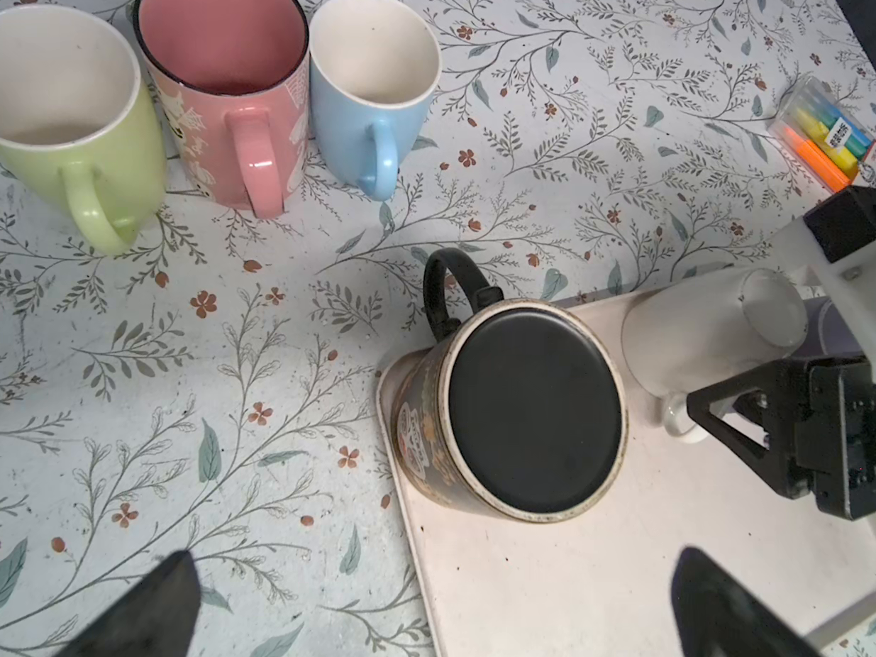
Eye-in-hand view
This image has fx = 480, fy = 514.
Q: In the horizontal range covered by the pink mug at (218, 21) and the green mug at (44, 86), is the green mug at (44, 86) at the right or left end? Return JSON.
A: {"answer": "left"}
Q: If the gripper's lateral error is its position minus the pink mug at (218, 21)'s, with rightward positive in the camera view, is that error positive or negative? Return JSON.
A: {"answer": "positive"}
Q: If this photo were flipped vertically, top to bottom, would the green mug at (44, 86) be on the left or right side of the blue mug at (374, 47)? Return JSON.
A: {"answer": "left"}
